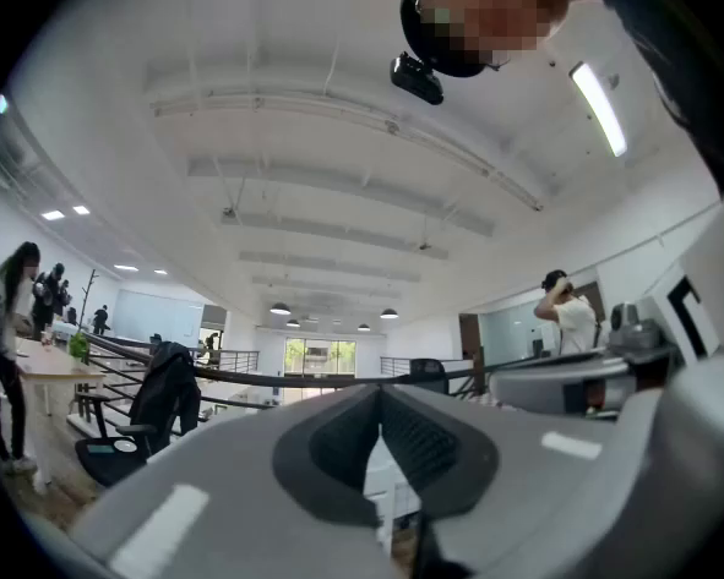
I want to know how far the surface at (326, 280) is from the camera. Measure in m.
Roughly 5.235 metres.
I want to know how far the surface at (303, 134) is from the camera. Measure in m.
Roughly 1.790 metres.
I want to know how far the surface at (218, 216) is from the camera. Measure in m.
Roughly 2.810 metres.
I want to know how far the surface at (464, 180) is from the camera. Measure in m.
Roughly 2.254 metres.
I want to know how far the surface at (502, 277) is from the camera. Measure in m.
Roughly 2.913 metres.
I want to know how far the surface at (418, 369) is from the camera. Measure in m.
Roughly 1.344 metres.
